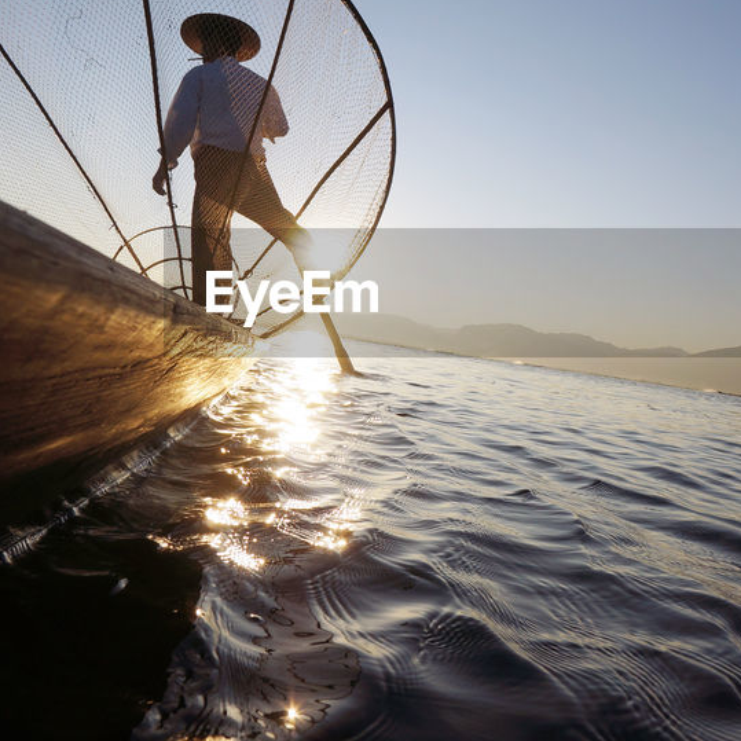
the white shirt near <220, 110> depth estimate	391 cm.
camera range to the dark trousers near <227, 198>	422 cm.
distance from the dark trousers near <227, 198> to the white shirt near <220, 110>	55 cm.
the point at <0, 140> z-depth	353 cm.
